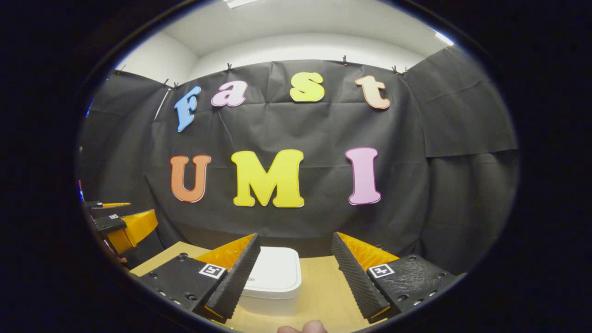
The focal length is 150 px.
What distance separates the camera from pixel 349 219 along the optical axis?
2.123 feet

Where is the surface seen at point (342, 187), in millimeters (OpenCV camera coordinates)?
(209, 84, 650)

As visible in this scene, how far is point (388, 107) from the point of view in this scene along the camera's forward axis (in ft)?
2.022

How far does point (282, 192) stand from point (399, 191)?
1.948 feet

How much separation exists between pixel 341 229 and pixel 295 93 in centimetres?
83.6

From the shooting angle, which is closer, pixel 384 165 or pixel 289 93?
pixel 384 165

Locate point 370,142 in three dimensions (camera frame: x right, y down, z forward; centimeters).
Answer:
(35.3, -15.7, 63.6)

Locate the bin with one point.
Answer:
(274, 282)

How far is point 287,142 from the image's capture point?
692 mm

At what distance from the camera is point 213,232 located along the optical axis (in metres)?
0.649

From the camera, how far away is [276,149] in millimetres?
688

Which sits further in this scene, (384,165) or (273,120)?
(273,120)

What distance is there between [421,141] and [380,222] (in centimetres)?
56.0

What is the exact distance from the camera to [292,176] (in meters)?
0.675

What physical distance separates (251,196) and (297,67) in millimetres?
903

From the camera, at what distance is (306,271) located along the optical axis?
0.561 metres

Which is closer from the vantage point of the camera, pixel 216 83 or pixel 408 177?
pixel 408 177

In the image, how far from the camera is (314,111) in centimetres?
69.1
